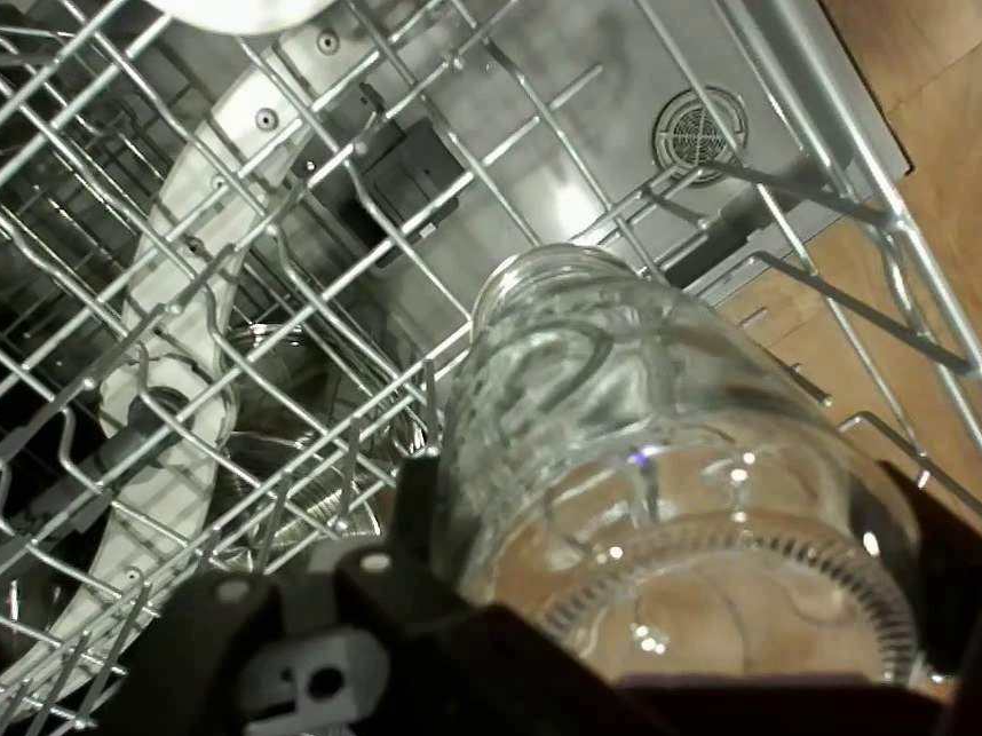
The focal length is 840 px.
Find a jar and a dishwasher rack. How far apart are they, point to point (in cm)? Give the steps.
Jar: at (673, 519), depth ≈ 12.6 cm
Dishwasher rack: at (37, 316), depth ≈ 74.1 cm
Offset in the image plane ≈ 44.1 cm
Depth offset = 74.1 - 12.6 = 61.5 cm
Distance = √(offset in the image plane² + depth offset²) = √(44.1² + 61.5²) = 75.7 cm
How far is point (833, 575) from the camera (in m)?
0.13
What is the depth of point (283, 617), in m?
0.11
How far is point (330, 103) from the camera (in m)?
0.34
